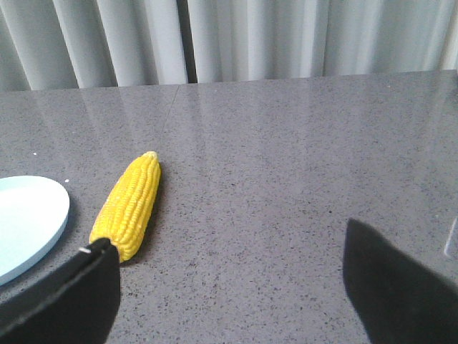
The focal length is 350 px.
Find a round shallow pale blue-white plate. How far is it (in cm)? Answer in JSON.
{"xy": [33, 202], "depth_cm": 44.6}
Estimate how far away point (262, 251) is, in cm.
36.5
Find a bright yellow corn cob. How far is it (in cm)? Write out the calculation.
Position in the image: (123, 218)
Edge pixels: (108, 195), (150, 212)
Apparent size = √((150 - 108)² + (212 - 195)²) = 45 px
True size ≈ 4.9 cm
Depth = focal length × true size / apparent size = 350 × 4.9 / 45 = 38.1 cm
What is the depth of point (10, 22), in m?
0.703
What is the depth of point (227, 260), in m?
0.358
